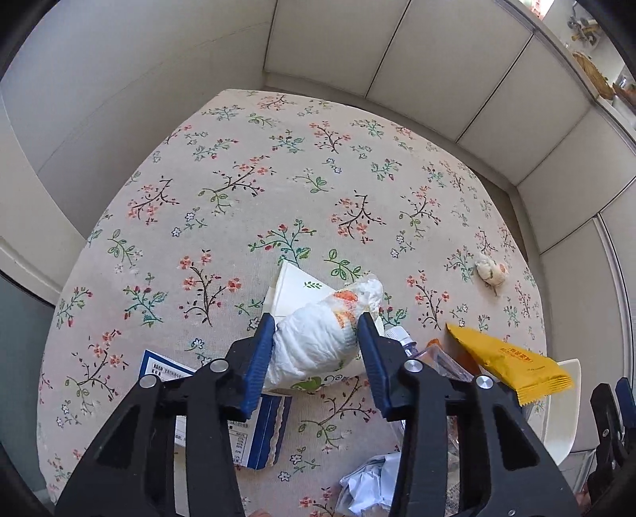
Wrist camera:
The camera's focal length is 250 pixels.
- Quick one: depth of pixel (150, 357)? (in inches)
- 4.9 inches
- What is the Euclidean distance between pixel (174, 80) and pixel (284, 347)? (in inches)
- 20.6 inches
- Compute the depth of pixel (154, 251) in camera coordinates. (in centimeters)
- 17.3 centimeters
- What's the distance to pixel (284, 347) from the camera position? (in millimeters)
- 110 millimeters
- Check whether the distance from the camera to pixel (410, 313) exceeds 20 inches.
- Nope
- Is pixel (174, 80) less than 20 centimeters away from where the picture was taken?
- Nope
